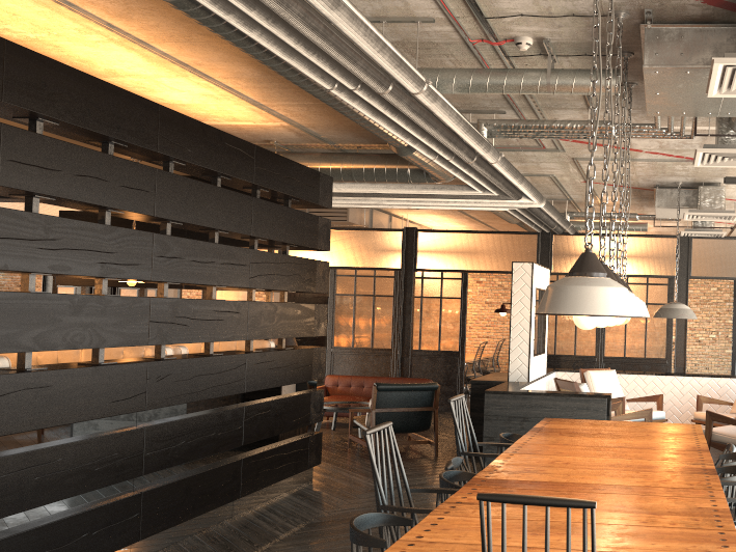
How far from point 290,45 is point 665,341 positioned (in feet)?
32.2

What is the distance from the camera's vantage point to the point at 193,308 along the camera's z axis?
240 inches

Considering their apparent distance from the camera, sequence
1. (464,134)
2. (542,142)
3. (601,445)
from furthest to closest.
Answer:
(542,142) → (464,134) → (601,445)

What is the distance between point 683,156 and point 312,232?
3.45 metres

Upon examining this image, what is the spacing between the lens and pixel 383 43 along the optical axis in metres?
4.00

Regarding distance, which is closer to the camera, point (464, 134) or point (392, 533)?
point (392, 533)

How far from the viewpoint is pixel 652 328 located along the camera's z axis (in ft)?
41.1

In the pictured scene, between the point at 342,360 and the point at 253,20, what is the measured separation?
412 inches

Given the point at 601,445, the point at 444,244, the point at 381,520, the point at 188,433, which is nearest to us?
the point at 381,520

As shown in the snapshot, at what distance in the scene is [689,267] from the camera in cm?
1137

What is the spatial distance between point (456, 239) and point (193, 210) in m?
6.89

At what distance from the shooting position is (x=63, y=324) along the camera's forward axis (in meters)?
4.94

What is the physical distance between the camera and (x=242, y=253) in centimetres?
668

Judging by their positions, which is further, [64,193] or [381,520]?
[64,193]

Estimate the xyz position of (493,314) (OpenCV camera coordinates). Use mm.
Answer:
(2475, 770, 17102)

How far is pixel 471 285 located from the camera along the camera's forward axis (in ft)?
56.7

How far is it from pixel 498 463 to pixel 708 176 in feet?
18.6

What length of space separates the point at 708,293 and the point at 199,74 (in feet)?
40.0

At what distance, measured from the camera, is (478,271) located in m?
12.4

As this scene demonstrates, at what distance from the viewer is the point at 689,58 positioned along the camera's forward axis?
4245mm

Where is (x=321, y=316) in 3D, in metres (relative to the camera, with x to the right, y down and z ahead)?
(-0.38, 0.37, 8.07)

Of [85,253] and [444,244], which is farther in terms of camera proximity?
[444,244]

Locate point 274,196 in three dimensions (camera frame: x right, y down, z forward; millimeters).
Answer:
(-721, -649, 7543)
